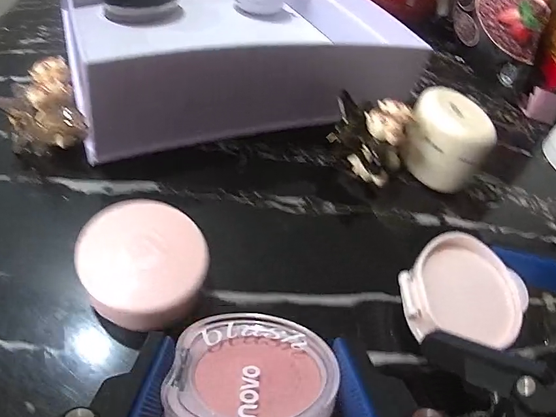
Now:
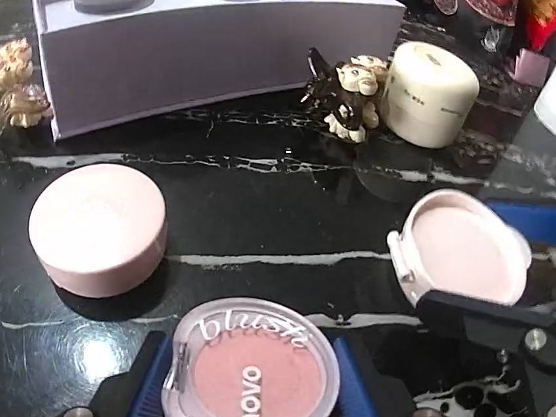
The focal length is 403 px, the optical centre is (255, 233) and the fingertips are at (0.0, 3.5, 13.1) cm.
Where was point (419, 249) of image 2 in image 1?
[427, 289]
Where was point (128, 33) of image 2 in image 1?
[167, 64]
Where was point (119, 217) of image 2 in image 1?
[161, 255]
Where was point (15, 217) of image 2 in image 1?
[54, 242]
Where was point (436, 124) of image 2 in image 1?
[453, 171]
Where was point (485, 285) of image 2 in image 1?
[484, 328]
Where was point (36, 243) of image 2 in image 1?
[86, 280]
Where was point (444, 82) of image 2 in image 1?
[464, 133]
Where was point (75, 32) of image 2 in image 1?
[115, 62]
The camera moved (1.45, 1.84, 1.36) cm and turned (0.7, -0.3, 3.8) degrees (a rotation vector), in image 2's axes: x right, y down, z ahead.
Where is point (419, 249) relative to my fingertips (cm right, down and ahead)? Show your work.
Same point in image 1: (427, 289)
Lens distortion: too large to triangulate
Estimated depth ≈ 14.0 cm
Right of the camera ≈ 6.1 cm
Down from the camera ≈ 0.6 cm
Offset = (right, down, depth) - fingertips = (6.1, 0.6, 14.0) - (0.0, 3.5, 13.1) = (6.1, -2.9, 0.9) cm
Between the fingers? no
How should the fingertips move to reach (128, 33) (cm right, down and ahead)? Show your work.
Same point in image 1: (167, 64)
Lens distortion: too large to triangulate
Estimated depth ≈ 15.8 cm
Right of the camera ≈ -5.7 cm
Down from the camera ≈ -9.0 cm
Offset = (right, down, depth) - fingertips = (-5.7, -9.0, 15.8) - (0.0, 3.5, 13.1) = (-5.7, -12.5, 2.7) cm
Between the fingers? no
